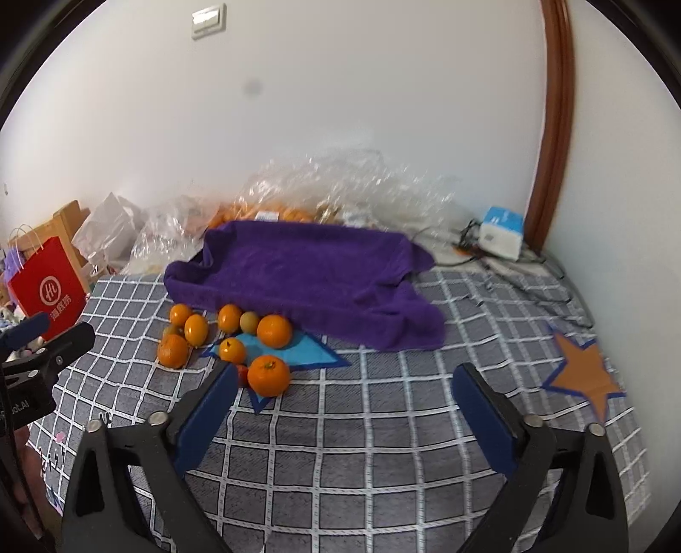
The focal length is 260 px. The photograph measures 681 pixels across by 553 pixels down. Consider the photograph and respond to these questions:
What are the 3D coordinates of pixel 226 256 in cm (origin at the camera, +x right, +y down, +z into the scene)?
(-20.9, -5.8, 42.2)

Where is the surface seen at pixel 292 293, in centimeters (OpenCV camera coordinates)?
(-7.3, 0.6, 35.3)

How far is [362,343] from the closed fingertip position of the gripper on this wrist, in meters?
0.163

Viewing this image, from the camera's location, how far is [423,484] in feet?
0.546

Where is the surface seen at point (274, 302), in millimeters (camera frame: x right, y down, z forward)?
(-82, 15, 294)

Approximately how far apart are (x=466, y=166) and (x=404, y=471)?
589mm

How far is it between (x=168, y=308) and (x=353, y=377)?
284 millimetres

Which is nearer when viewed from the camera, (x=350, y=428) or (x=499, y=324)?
(x=350, y=428)

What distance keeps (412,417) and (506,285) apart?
28.7cm

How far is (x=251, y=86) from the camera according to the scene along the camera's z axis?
41.2cm

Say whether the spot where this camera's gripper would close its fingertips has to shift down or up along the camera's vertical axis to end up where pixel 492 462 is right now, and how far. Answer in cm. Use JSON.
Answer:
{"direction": "down", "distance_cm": 2.1}

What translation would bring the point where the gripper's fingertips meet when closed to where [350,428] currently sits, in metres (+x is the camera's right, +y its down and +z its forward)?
(0.004, 0.089, 0.085)

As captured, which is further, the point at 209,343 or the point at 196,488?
the point at 209,343

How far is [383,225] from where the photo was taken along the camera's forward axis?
466 millimetres

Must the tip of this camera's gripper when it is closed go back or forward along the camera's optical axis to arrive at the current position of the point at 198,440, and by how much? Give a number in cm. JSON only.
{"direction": "back", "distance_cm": 6.5}

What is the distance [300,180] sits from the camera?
20.00 inches

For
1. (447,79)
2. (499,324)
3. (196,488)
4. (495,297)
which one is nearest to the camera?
(196,488)

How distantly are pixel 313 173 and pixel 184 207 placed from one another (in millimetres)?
282

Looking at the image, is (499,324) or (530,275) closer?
(499,324)

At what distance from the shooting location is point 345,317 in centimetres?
28.3

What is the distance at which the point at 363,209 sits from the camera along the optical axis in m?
0.472

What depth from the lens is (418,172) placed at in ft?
1.486

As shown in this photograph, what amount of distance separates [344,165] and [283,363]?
42.7cm

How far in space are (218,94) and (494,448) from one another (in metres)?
0.690

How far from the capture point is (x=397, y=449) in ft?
0.641

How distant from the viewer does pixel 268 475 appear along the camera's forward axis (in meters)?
0.174

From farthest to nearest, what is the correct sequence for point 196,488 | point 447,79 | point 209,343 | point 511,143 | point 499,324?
point 511,143 → point 447,79 → point 499,324 → point 209,343 → point 196,488
